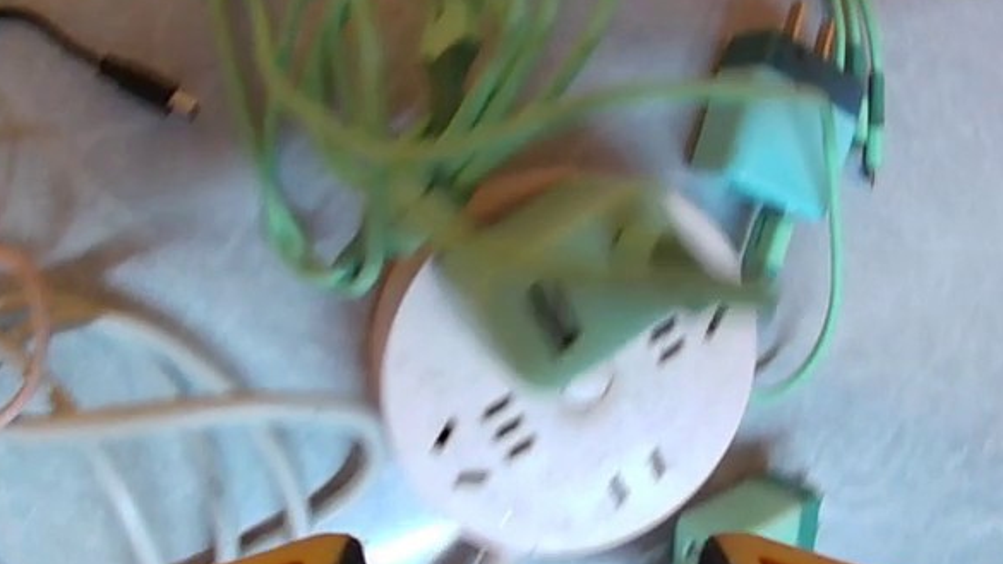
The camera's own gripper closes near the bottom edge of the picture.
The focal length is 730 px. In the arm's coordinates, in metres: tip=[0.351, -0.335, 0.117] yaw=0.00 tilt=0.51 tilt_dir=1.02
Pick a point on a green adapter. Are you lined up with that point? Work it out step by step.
Green adapter: pixel (762, 141)
Where the gripper would land: (434, 387)
Gap right in the image ≈ 0.090 m
Gap up in the image ≈ 0.059 m
Image right, in the arm's axes = (cos(yaw), sin(yaw)) = (cos(0.00), sin(0.00)) = (1.000, 0.000)
Image up, in the arm's axes = (-sin(yaw), cos(yaw)) = (0.000, 1.000)
Move = gap right * image right + gap up * image up = 0.090 * (1.000, 0.000) + 0.059 * (0.000, 1.000) = (0.090, 0.059) m
New position = tip + move = (0.351, -0.335) + (0.090, 0.059) = (0.441, -0.276) m
Length of the move = sqrt(0.090^2 + 0.059^2) = 0.108 m
Lined up (within 0.02 m)? 0.108 >= 0.02, so no
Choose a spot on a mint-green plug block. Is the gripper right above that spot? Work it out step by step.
Mint-green plug block: pixel (775, 510)
Where the gripper would land: (434, 387)
Gap right in the image ≈ 0.106 m
Gap up in the image ≈ -0.054 m
Image right, in the arm's axes = (cos(yaw), sin(yaw)) = (cos(0.00), sin(0.00)) = (1.000, 0.000)
Image up, in the arm's axes = (-sin(yaw), cos(yaw)) = (0.000, 1.000)
Move = gap right * image right + gap up * image up = 0.106 * (1.000, 0.000) + (-0.054) * (0.000, 1.000) = (0.106, -0.054) m
New position = tip + move = (0.351, -0.335) + (0.106, -0.054) = (0.457, -0.389) m
Length of the move = sqrt(0.106^2 + (-0.054)^2) = 0.119 m
Lined up (within 0.02 m)? 0.119 >= 0.02, so no
